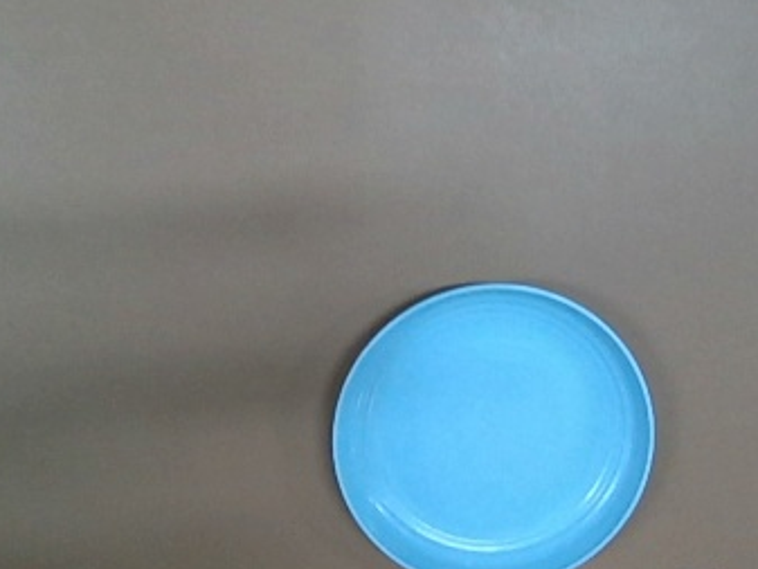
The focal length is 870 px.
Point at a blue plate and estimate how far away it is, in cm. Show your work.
Pixel: (493, 430)
Edge pixels: (382, 548), (606, 324)
Apparent size = √((606 - 382)² + (548 - 324)²) = 317 px
Real size ≈ 19.7 cm
Depth = focal length × real size / apparent size = 870 × 19.7 / 317 = 54.1 cm
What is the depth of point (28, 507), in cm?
54.5
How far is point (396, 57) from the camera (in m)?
0.513
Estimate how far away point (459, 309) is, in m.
0.530
